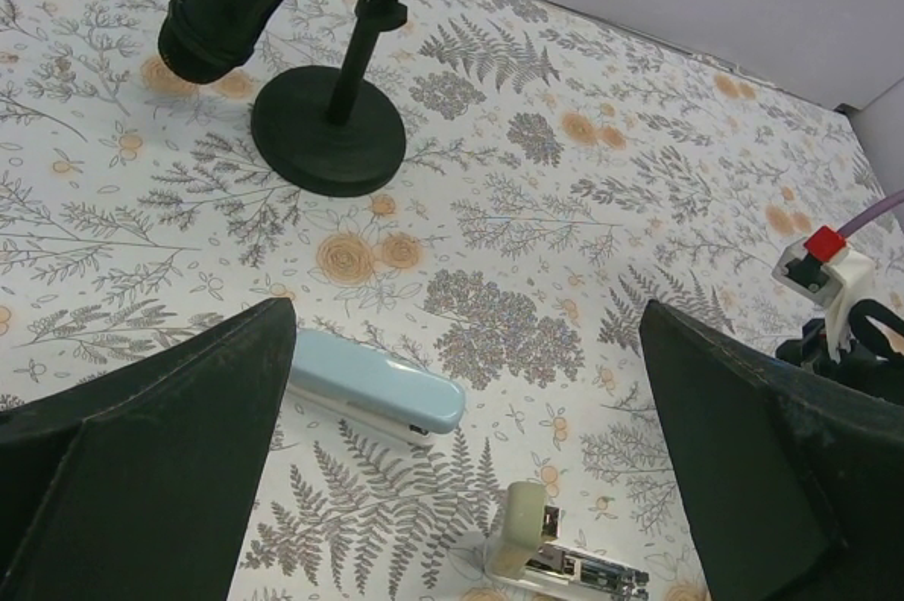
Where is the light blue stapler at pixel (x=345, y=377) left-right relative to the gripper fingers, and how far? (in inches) 2.7 inches to the left
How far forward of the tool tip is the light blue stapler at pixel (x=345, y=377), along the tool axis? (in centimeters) 6.8 centimeters
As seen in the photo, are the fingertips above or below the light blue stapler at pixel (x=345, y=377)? above
